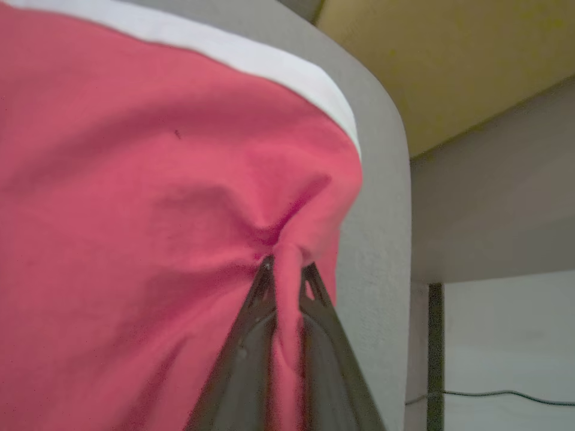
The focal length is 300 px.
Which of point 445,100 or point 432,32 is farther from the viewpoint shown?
point 445,100

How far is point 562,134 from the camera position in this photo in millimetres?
411

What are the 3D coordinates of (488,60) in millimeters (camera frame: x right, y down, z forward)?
(261, -201, 395)

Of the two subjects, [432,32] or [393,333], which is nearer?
[393,333]

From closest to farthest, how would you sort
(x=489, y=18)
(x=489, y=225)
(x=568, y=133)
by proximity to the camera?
1. (x=489, y=18)
2. (x=568, y=133)
3. (x=489, y=225)

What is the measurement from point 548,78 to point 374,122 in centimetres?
26.9

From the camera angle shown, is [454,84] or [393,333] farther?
[454,84]

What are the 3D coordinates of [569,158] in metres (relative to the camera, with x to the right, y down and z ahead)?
(0.385, -0.078, 0.402)

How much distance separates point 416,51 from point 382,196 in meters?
0.22

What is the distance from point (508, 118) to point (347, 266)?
0.42m

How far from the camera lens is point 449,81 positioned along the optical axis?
0.43m

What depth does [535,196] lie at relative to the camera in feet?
1.41

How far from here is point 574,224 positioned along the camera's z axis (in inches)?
16.22

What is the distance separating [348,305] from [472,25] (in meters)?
0.36

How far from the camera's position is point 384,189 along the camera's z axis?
12.77 inches

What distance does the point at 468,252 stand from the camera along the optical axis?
0.56 metres

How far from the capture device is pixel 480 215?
48.8cm

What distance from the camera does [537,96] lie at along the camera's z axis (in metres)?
0.44

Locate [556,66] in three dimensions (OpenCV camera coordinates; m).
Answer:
(0.350, -0.195, 0.388)

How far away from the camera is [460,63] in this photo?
403 mm

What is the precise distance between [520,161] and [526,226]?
0.10 metres

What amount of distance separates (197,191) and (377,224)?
0.21 meters

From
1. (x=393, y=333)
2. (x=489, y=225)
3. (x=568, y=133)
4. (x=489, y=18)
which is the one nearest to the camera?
(x=393, y=333)
